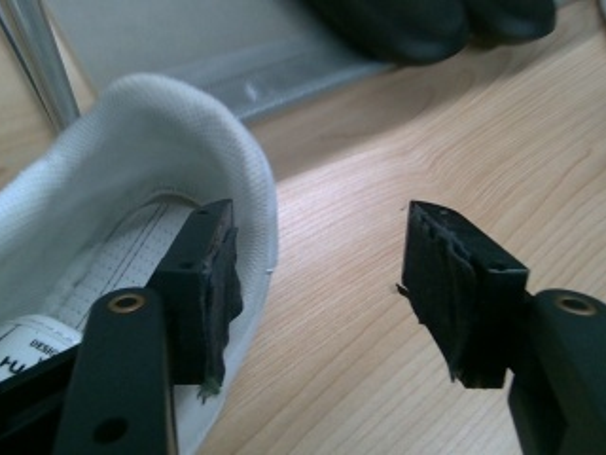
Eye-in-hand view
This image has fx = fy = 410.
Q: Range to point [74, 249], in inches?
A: 6.3 inches
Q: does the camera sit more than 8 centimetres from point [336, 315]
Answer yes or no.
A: yes
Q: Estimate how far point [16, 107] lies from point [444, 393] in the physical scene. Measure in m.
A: 0.249 metres
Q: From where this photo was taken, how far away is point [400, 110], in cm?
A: 26.5 centimetres
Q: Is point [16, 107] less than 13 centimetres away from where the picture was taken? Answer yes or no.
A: no
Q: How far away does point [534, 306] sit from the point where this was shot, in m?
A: 0.071 metres
